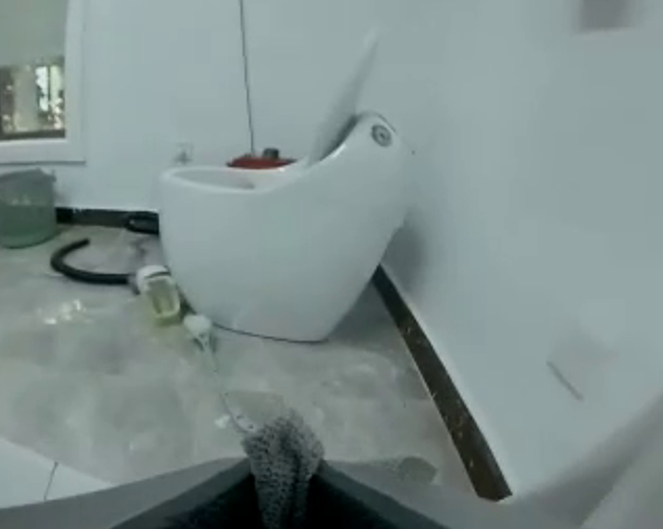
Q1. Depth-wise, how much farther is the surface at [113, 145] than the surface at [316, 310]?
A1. 52.0 cm

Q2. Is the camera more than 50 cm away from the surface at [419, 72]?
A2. yes

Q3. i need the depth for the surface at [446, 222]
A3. 93.3 cm

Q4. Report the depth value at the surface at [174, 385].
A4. 65.8 cm

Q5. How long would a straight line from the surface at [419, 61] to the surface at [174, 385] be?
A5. 142.5 cm

